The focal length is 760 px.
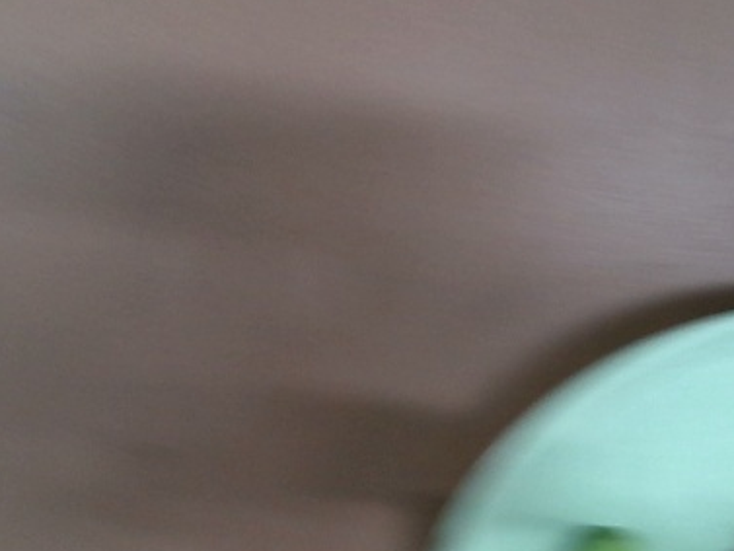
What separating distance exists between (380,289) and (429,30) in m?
0.069

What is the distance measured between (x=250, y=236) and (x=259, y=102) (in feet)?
0.118

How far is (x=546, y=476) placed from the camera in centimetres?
19.9

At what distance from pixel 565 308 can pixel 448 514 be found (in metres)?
0.068

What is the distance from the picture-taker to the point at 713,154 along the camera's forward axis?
193 millimetres

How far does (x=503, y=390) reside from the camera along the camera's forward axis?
0.676ft

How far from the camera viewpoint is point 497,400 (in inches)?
8.13

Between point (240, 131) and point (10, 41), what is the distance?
0.220 feet

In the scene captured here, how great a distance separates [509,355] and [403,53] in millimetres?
85

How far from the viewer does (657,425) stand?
0.197 metres

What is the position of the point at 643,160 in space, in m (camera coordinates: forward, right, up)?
(0.195, 0.072, 0.030)

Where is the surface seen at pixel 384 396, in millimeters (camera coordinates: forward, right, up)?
(210, 5, -34)

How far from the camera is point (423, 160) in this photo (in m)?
0.202

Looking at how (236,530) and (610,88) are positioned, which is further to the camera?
(236,530)

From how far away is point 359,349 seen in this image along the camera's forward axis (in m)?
0.210

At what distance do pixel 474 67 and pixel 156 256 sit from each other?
10.0 centimetres

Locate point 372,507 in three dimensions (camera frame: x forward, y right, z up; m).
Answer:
(0.214, 0.002, -0.067)

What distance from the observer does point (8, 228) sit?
217 millimetres

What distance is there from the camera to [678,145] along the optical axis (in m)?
0.194

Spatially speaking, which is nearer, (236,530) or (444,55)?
(444,55)

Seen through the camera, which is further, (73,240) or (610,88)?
(73,240)
